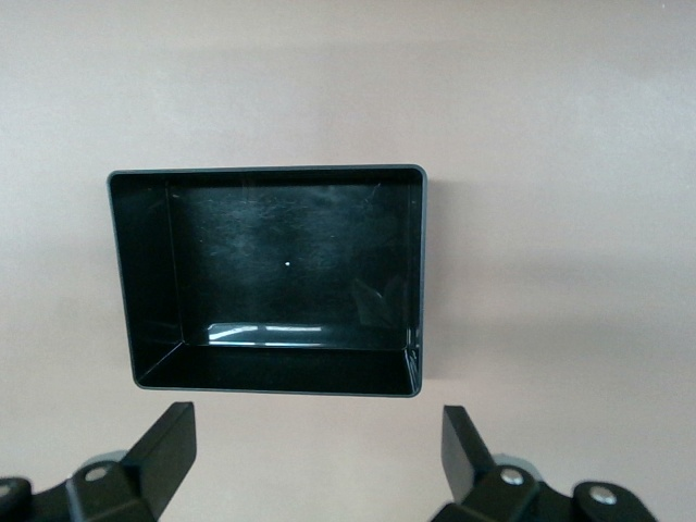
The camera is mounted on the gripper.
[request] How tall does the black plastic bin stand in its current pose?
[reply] As it sits, the black plastic bin is 9.1 centimeters tall.
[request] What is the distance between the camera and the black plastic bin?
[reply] Looking through the camera, the black plastic bin is about 52.4 centimeters away.
